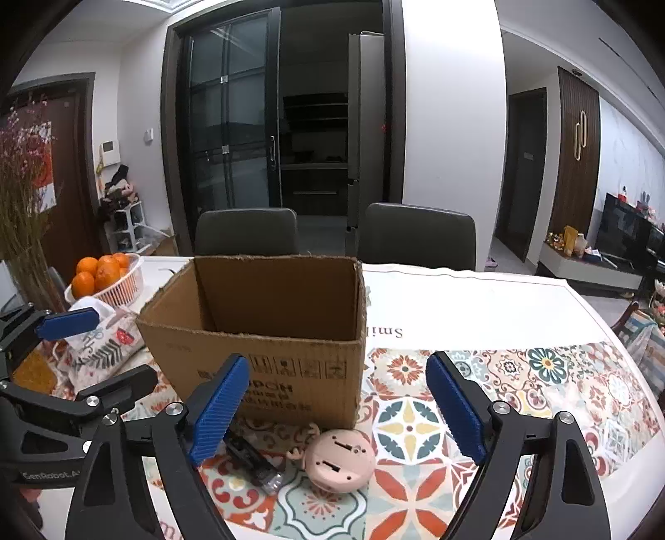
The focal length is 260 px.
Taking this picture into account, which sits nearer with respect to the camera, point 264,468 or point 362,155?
point 264,468

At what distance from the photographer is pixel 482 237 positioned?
53.01 inches

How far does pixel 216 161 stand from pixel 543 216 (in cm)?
299.3

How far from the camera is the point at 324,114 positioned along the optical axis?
8.982 feet

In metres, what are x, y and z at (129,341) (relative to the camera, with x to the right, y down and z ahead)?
(-0.353, 0.095, 0.324)

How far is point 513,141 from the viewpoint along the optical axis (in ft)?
7.870

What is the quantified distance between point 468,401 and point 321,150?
344.5cm

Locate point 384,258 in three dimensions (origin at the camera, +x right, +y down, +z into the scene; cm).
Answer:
(14.9, -8.4, 78.2)

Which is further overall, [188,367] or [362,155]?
[362,155]

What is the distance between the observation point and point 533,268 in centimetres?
215.5

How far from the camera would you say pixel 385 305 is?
1.594 ft

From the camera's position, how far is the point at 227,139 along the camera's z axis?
1327 mm

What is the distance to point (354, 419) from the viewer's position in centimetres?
25.1

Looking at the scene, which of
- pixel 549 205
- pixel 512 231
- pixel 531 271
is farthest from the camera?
pixel 512 231

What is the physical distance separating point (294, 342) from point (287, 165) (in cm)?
329.2

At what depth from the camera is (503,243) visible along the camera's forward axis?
9.472ft

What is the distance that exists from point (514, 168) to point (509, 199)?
0.445 meters

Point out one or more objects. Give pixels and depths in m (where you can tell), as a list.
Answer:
- printed pouch [104, 349]
- black gadget [254, 455]: 0.198 m
